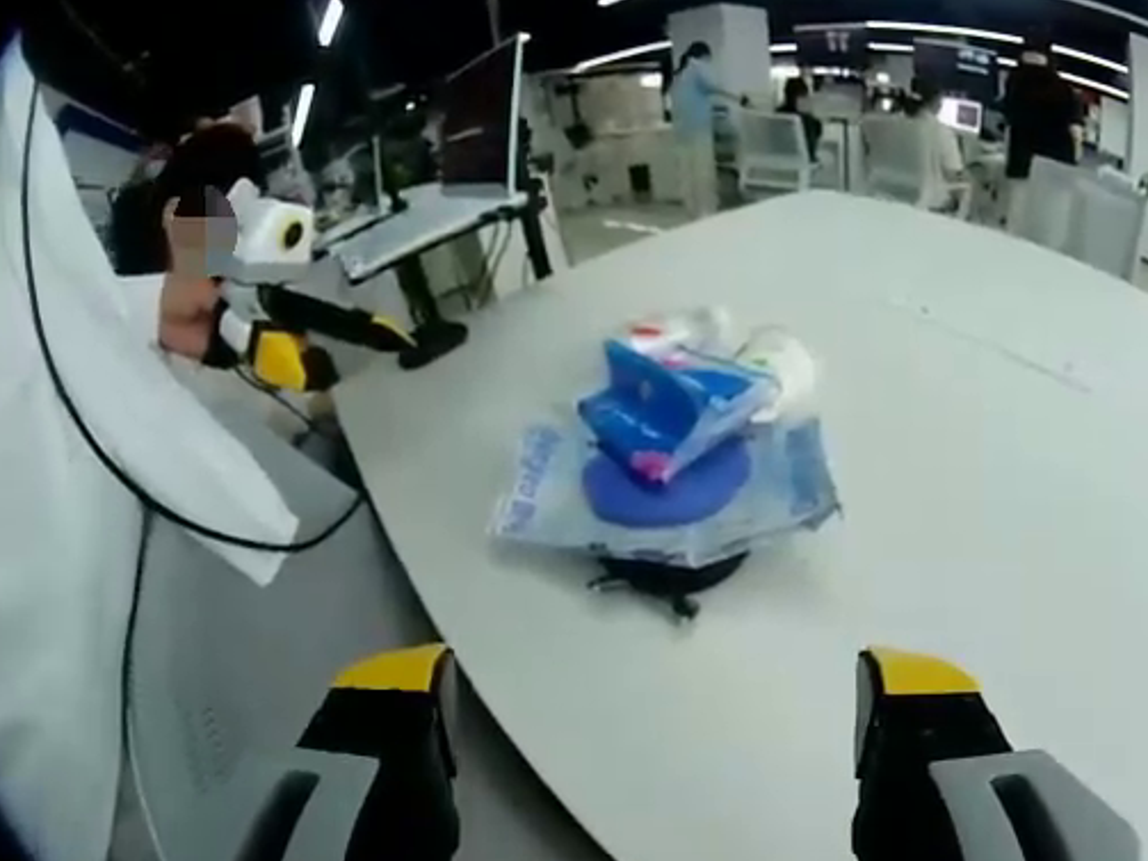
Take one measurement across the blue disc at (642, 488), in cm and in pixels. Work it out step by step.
Actual span ≈ 10.5 cm
Edge pixels: (584, 495), (747, 478)
Span in the image = √((747 − 584)² + (495 − 478)²) = 164 px
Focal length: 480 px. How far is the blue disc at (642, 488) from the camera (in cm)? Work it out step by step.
Distance = focal length × actual span ÷ span in the image = 480 × 10.5 ÷ 164 = 30.7 cm
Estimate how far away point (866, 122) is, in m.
2.288
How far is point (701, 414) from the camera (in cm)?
28.9
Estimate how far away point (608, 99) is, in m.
4.255
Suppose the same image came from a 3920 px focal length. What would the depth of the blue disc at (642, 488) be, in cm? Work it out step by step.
Distance = focal length × actual span ÷ span in the image = 3920 × 10.5 ÷ 164 = 251.0 cm
